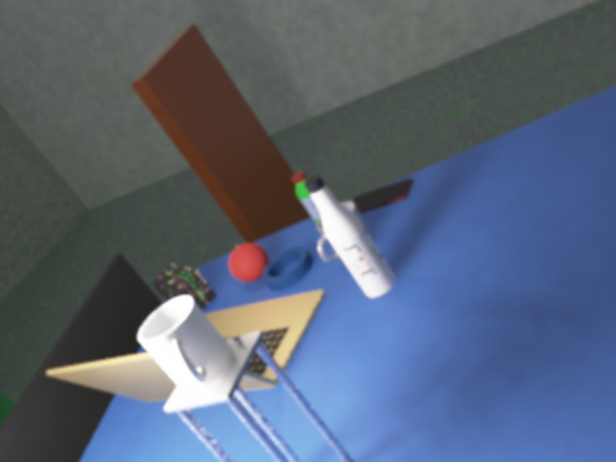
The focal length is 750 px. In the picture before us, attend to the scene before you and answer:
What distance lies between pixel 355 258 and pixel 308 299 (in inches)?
6.89

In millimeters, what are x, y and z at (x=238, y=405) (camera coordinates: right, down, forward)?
(-76, 191, 832)

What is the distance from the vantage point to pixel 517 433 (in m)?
0.876

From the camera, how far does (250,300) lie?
1.529 m

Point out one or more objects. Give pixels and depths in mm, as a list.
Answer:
- bottle (352, 240): 1230 mm
- mug (186, 345): 833 mm
- box (184, 286): 1594 mm

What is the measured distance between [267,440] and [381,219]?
0.719 m

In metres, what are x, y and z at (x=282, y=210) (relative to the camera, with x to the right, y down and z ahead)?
(-0.098, -0.077, 2.877)

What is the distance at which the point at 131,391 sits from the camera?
135.3cm

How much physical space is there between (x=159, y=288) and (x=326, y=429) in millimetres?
811

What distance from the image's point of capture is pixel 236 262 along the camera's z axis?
5.090ft

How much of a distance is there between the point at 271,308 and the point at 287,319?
0.252 ft

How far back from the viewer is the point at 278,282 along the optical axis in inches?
58.37

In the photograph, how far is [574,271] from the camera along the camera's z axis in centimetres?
104.8

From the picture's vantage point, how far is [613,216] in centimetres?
109.8

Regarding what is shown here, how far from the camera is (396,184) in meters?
1.569
